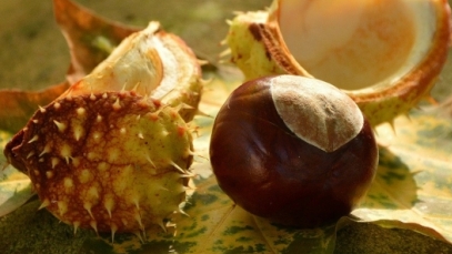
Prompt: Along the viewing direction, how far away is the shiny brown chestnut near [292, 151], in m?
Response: 0.196 m

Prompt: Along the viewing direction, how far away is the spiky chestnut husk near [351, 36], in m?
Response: 0.258 m

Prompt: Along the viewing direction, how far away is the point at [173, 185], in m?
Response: 0.201 m

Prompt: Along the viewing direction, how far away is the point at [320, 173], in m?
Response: 0.197 m

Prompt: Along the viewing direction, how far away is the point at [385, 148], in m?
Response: 0.243 m

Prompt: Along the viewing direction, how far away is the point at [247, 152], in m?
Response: 0.199 m

